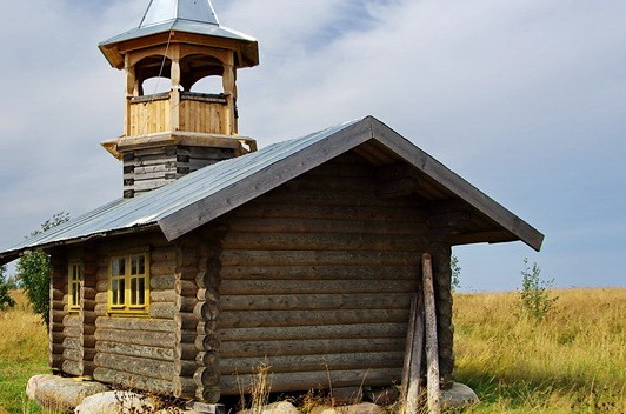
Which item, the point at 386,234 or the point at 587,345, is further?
the point at 587,345

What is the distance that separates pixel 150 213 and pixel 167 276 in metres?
1.10

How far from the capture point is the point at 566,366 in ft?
47.9

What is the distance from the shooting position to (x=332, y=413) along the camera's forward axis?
10.6 metres

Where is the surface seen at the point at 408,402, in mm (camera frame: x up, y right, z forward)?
(-2667, 1279, 11546)

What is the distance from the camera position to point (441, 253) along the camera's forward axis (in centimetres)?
1284

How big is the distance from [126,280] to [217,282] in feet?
7.62

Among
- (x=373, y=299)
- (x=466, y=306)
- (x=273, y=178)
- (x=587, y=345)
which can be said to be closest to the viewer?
(x=273, y=178)

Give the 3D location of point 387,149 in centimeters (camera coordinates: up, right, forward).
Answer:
(80, 102, 1147)

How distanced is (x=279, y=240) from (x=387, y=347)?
94.0 inches

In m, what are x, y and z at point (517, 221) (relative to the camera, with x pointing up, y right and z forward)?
(-0.19, 2.90, 12.14)

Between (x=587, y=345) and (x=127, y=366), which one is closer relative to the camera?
(x=127, y=366)

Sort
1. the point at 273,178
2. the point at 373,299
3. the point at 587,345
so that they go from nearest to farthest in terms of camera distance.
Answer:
the point at 273,178
the point at 373,299
the point at 587,345

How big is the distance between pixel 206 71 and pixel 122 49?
263 cm

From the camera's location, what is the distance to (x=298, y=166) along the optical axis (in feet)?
34.9

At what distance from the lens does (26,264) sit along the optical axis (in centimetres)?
2885

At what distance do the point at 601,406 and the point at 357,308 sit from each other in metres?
3.62

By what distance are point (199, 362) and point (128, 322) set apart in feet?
7.58

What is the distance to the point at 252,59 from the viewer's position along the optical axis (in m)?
19.0

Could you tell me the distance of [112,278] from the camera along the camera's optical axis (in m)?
13.1

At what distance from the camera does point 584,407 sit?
33.0ft

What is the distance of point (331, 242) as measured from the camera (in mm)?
11970

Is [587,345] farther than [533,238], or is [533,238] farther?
[587,345]
